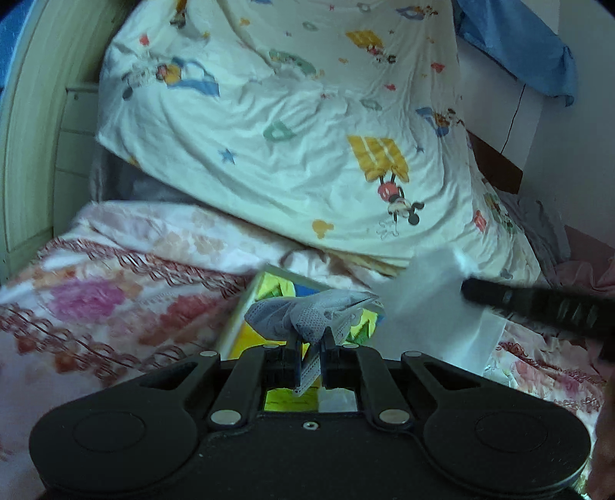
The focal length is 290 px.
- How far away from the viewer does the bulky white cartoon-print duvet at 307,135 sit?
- Roughly 44.1 centimeters
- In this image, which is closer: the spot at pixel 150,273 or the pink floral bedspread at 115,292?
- The pink floral bedspread at 115,292
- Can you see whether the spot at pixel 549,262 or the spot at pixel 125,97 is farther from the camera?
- The spot at pixel 549,262
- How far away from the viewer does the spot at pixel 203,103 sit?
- Roughly 37.0 centimeters
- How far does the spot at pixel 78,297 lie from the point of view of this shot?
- Roughly 23.2 centimeters
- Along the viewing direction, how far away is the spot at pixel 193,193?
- Roughly 37.4 centimeters
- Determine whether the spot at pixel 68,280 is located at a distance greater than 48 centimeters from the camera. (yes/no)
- No
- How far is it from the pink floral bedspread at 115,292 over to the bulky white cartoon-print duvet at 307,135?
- Roughly 36.9 centimeters
